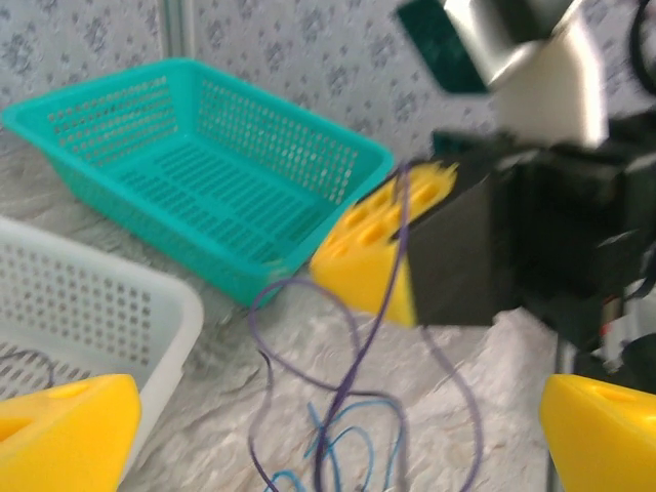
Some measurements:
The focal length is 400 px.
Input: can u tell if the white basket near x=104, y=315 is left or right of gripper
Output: left
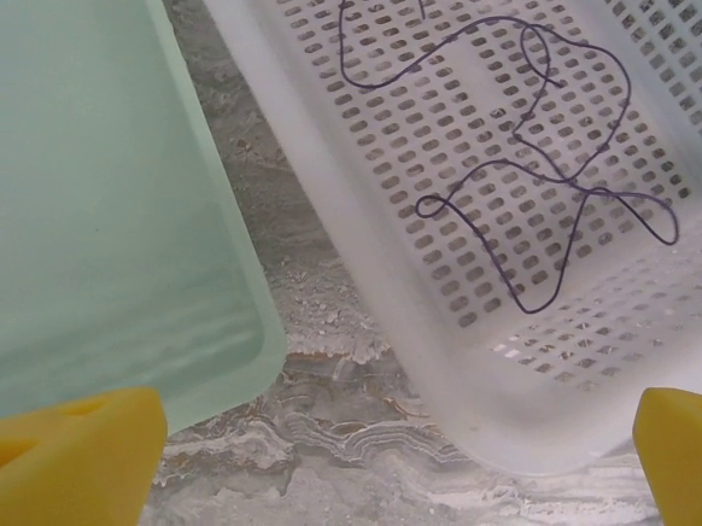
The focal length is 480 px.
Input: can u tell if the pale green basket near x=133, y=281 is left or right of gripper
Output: left
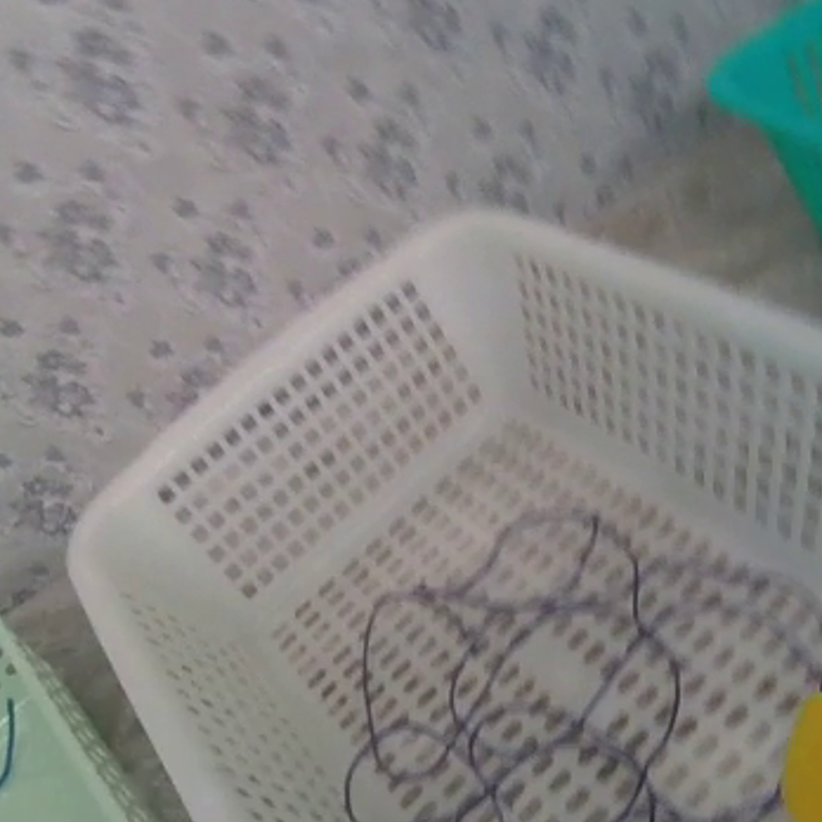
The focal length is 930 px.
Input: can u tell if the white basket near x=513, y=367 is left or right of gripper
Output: right
